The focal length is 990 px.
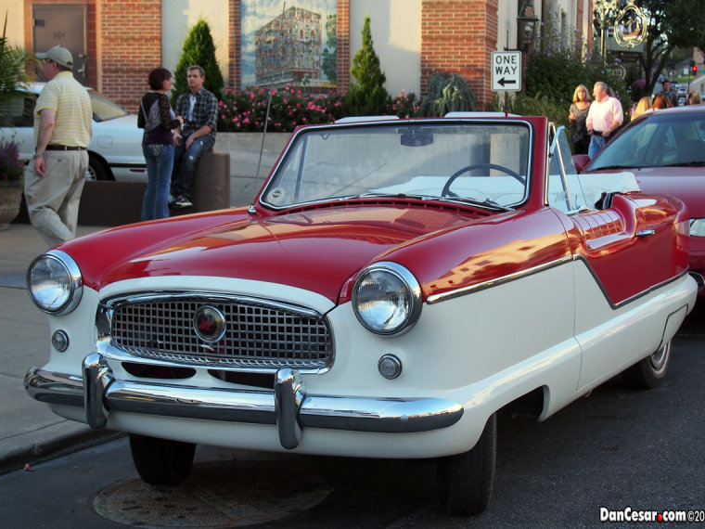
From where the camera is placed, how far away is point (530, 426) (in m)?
4.98

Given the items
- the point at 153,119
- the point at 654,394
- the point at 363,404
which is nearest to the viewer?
the point at 363,404

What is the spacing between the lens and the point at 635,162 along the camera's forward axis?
26.9 feet

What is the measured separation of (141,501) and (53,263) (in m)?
1.04

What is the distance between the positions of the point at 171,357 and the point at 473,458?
116 cm

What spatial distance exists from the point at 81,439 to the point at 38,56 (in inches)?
647

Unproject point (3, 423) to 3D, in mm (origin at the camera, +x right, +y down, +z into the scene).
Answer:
(-1724, 785, 4880)

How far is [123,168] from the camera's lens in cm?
1397

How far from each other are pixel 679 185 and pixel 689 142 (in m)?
1.11

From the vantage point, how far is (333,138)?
5.14 metres

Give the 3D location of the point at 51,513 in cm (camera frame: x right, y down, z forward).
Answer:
(-119, 99, 392)

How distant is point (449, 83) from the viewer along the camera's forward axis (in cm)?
1873

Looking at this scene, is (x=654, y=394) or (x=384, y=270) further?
(x=654, y=394)

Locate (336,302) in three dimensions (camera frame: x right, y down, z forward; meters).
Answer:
(-0.06, 0.13, 3.36)

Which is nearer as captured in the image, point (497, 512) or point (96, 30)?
point (497, 512)

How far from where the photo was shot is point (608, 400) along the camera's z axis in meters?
5.46

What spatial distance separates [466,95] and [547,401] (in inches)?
606

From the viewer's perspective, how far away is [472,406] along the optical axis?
3357mm

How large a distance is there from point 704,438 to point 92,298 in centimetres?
290

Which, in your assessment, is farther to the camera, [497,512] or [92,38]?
[92,38]

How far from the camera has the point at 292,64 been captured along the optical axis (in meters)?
19.7

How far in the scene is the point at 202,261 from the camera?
365 cm

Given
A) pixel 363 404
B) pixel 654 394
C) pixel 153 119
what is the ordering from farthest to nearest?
pixel 153 119, pixel 654 394, pixel 363 404
